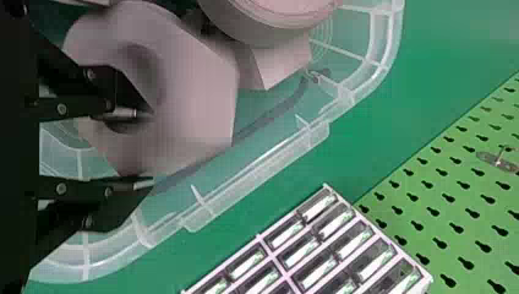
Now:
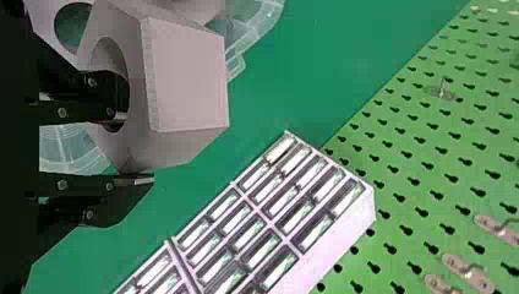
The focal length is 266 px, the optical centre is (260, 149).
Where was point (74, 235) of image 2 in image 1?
[73, 288]
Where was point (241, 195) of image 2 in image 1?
[269, 254]
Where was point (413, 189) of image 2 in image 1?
[466, 274]
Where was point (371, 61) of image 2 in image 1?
[422, 118]
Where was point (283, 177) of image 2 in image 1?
[320, 240]
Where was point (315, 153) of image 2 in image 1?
[359, 218]
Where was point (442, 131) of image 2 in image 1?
[500, 208]
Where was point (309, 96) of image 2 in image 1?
[355, 149]
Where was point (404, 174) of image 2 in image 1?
[454, 252]
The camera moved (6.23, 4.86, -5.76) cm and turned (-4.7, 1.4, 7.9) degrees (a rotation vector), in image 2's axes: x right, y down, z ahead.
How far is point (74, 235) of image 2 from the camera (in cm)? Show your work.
Match in image 1: (73, 288)
Lens distortion: small
Corrected for the turn = (73, 288) rotated by (4.7, -1.4, -7.9) degrees = (90, 287)
Parallax in y = 287 - 235 = 52 px
Pixels from centre = 287 - 149 = 138 px
Depth = (focal length * move down - pixels from centre * move ahead) / parallax = (266 * 4.86 - 138 * (-5.76)) / 52 = (1292.76 - (-794.88)) / 52 = 2087.64 / 52 = 40.1 cm
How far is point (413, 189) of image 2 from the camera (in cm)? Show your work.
Match in image 1: (466, 274)
Lens distortion: small
Corrected for the turn = (466, 274) rotated by (4.7, -1.4, -7.9) degrees = (463, 219)
Parallax in x = 463 - 413 = 50 px
Pixels from centre = 463 - 260 = 203 px
Depth = (focal length * move right - pixels from centre * move ahead) / parallax = (266 * 6.23 - 203 * (-5.76)) / 50 = (1657.18 - (-1169.28)) / 50 = 2826.46 / 50 = 56.5 cm
